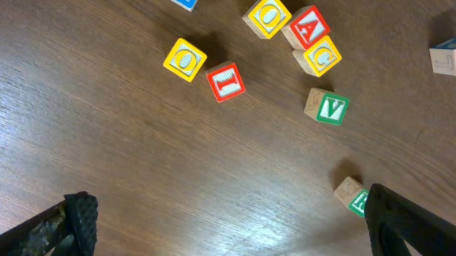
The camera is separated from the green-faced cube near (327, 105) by 26 centimeters.
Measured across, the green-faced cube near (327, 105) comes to 4 centimeters.
